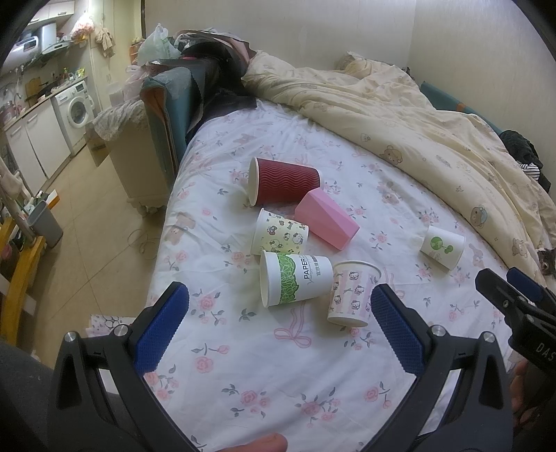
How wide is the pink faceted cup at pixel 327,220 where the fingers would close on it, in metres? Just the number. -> 0.059
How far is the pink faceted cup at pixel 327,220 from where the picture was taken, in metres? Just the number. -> 0.315
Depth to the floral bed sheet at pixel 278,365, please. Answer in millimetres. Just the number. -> 207
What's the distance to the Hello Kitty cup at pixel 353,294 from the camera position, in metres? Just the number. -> 0.226
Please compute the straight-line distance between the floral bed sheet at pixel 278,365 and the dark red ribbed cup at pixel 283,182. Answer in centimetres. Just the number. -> 27.0
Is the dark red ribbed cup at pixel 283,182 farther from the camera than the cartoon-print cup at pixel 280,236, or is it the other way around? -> dark red ribbed cup
